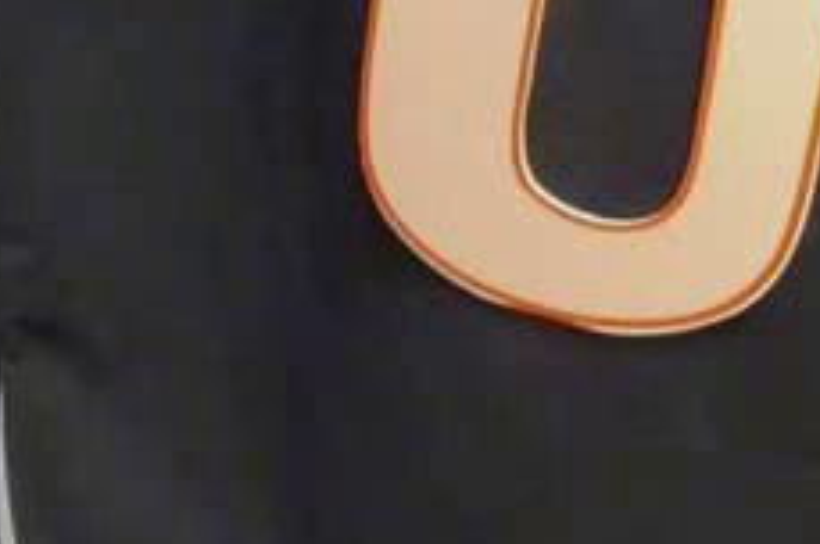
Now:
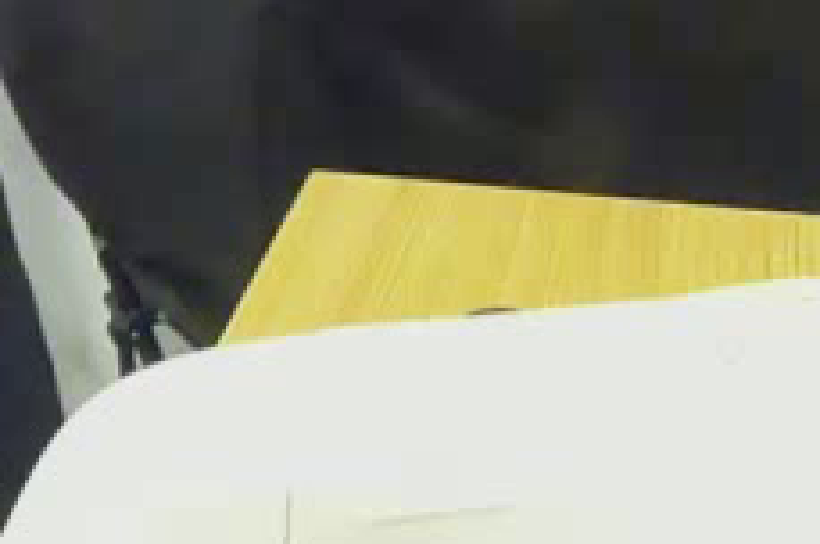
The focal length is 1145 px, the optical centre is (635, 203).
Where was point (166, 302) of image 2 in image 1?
out of view
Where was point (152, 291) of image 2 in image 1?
out of view
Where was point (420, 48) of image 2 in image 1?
out of view
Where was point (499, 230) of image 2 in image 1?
out of view
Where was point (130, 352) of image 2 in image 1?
out of view
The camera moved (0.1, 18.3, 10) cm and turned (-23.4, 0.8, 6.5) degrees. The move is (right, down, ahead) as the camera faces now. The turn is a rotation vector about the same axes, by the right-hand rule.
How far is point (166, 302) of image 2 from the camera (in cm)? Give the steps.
Same point in image 1: out of view, so can't triangulate
Depth by eye: about 95.1 cm
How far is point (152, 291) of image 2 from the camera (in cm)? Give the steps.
Same point in image 1: out of view, so can't triangulate
Depth by eye: about 94.1 cm
